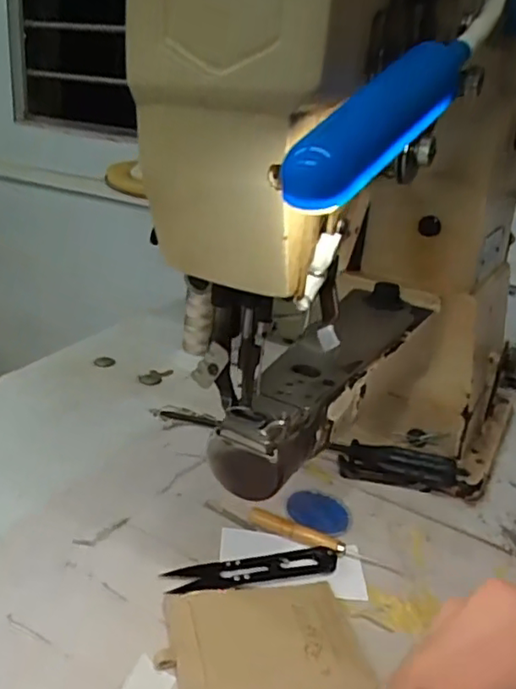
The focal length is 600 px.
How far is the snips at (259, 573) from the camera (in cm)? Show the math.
Edge pixels: (163, 577), (337, 552)
Physical size ≈ 11.8 cm
Size in pixels = √((337 − 163)² + (577 − 552)²) = 176 px
Depth = focal length × physical size / size in pixels = 600 × 11.8 / 176 = 40.2 cm
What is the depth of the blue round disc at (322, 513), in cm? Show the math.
Edge pixels: (287, 500), (350, 524)
Physical size ≈ 5.2 cm
Size in pixels = √((350 − 287)² + (524 − 500)²) = 67 px
Depth = focal length × physical size / size in pixels = 600 × 5.2 / 67 = 46.6 cm
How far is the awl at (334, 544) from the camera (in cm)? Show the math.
Edge pixels: (248, 513), (401, 573)
Physical size ≈ 11.8 cm
Size in pixels = √((401 − 248)² + (573 − 513)²) = 164 px
Depth = focal length × physical size / size in pixels = 600 × 11.8 / 164 = 43.2 cm
